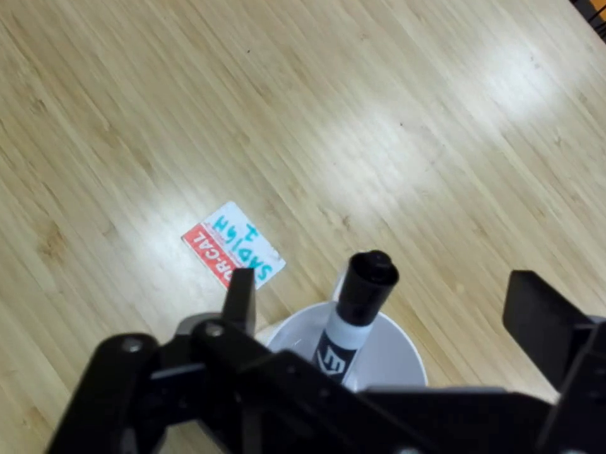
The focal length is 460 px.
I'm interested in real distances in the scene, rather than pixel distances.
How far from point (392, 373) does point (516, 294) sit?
0.06m

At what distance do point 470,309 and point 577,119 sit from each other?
179mm

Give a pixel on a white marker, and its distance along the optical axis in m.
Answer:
[351,322], 0.165 m

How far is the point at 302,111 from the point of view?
11.61 inches

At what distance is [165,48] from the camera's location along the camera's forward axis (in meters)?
0.28

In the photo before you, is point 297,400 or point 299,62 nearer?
point 297,400

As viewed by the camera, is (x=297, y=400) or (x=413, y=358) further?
(x=413, y=358)

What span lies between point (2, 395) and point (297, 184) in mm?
187

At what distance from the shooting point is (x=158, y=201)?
25.7 centimetres

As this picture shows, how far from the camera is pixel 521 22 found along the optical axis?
0.36m

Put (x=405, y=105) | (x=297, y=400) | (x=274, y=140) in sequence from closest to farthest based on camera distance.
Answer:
1. (x=297, y=400)
2. (x=274, y=140)
3. (x=405, y=105)

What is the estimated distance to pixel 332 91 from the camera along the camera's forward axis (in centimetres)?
30.4

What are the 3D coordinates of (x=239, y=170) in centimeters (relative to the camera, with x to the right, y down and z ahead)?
(-3.8, -3.4, 27.4)

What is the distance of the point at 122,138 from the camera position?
26.1 cm

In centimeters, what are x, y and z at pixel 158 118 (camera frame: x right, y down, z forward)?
(-8.4, -6.4, 26.9)

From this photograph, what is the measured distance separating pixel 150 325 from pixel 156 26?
7.09 inches

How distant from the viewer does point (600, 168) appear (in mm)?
347

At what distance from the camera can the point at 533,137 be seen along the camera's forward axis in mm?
338
